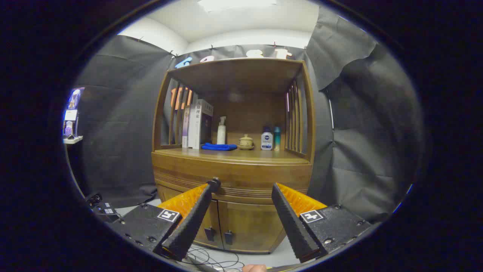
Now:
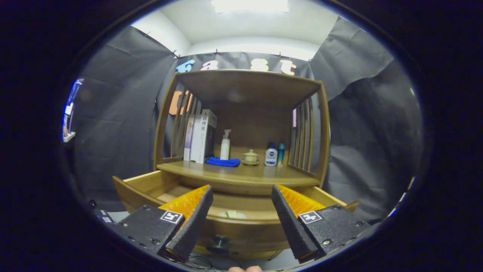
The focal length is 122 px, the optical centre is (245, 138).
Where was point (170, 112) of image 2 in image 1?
[173, 106]
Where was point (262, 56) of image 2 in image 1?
[257, 47]
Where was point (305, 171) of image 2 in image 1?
[297, 153]
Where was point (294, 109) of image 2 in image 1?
[287, 93]
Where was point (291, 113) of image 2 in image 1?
[284, 97]
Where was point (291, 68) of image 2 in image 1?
[287, 56]
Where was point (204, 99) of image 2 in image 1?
[199, 91]
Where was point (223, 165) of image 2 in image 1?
[217, 149]
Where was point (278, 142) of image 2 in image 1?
[273, 126]
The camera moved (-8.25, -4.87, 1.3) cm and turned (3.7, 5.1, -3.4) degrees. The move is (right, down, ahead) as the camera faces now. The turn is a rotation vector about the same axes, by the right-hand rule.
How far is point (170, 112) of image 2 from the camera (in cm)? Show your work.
Match in image 1: (173, 106)
Lens distortion: too large to triangulate
Depth by eye ≈ 103.5 cm
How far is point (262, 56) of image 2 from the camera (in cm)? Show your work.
Match in image 1: (257, 47)
Lens distortion: too large to triangulate
Depth by eye ≈ 99.2 cm
